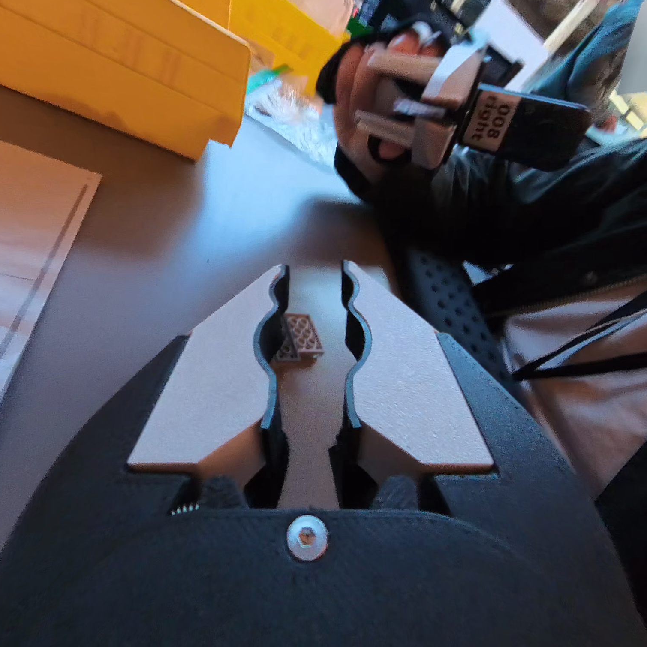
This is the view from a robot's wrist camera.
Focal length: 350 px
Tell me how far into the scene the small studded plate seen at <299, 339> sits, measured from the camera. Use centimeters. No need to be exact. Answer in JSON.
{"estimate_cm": 23}
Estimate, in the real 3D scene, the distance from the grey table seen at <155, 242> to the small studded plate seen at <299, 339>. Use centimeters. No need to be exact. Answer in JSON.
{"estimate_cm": 11}
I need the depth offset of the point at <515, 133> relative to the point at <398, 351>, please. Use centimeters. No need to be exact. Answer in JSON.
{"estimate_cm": 17}
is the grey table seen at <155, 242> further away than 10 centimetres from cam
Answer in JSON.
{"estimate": true}
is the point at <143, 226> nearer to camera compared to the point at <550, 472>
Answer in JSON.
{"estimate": false}
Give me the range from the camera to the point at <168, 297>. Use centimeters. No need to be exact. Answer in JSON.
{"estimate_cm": 19}
